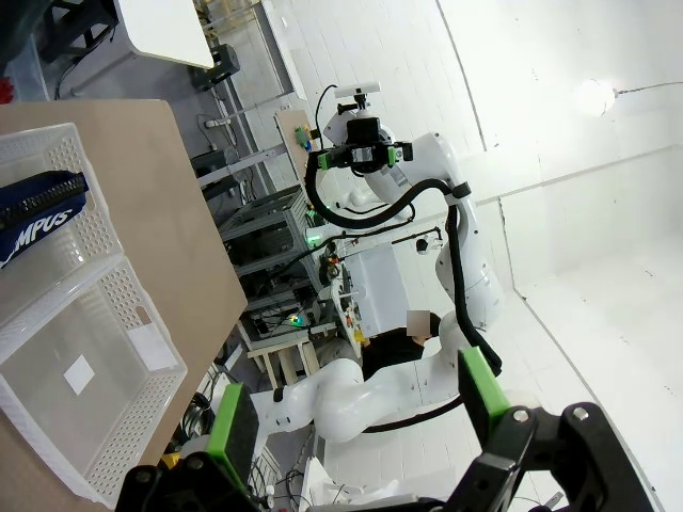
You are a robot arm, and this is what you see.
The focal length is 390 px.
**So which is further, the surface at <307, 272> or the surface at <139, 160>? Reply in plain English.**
Comparing the surface at <139, 160> and the surface at <307, 272>, the more distant object is the surface at <307, 272>.

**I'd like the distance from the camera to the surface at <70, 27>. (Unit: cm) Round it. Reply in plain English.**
As far as I can tell, the surface at <70, 27> is 118 centimetres from the camera.

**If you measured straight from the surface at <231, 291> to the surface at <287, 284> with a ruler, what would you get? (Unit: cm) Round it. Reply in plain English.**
The 3D distance between the surface at <231, 291> and the surface at <287, 284> comes to 165 centimetres.

